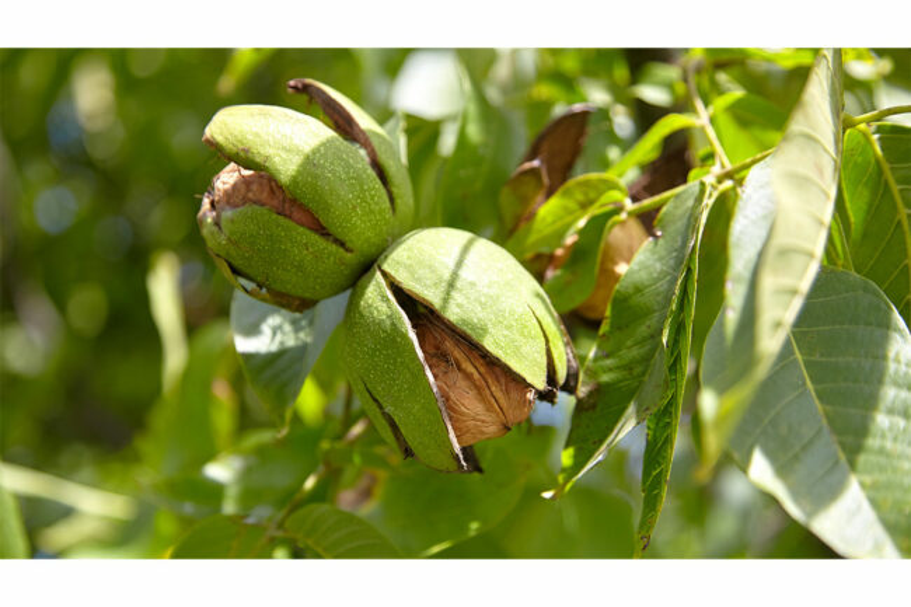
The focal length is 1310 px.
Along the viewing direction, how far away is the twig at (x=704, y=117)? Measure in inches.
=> 13 in
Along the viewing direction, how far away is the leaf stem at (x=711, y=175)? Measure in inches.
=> 11 in
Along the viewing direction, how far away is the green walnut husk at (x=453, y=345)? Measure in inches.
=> 11 in
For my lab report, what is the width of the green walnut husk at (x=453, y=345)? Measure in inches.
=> 2 in
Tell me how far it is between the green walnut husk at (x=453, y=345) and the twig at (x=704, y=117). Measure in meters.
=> 0.10 m
